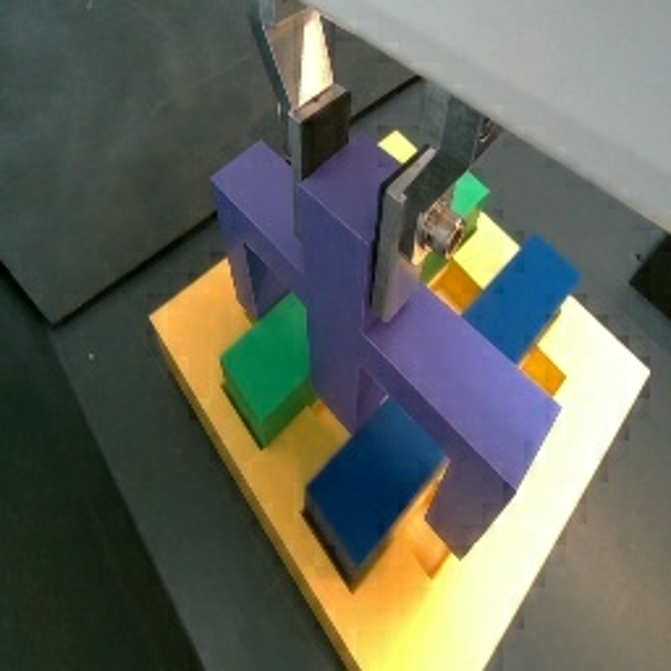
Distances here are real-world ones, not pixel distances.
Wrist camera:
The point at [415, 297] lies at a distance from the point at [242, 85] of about 27.8 cm.
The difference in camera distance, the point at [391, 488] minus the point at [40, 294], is -10.4 cm.
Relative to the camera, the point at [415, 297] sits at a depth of 15.6 cm.
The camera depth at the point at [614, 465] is 29.3 cm.
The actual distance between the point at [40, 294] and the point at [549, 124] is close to 34.0 cm.
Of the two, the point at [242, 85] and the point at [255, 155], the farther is the point at [242, 85].
